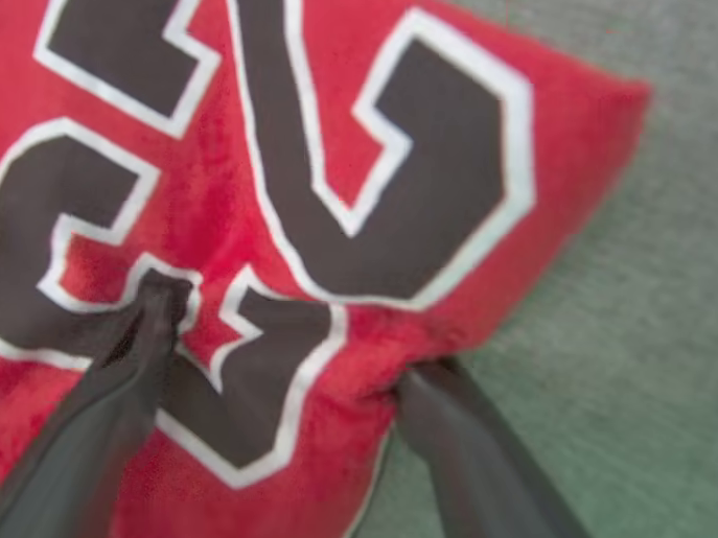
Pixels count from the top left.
How far is the surface at (616, 483) from me, looking through this camera?
8.8 centimeters

Depth estimate for the surface at (296, 269), please.
8.5 centimeters

Let me know the depth of the surface at (557, 288).
9.0 centimeters

What depth does the camera see the surface at (635, 262) at?
8.7 centimeters

Which is the far one, the surface at (247, 322) or the surface at (83, 486)?
the surface at (247, 322)

How much distance lies between the surface at (296, 269) and the surface at (409, 468), point to point?
4.3 centimeters

How far are the surface at (557, 288) and the surface at (635, 262) from each other?
1.2 centimeters

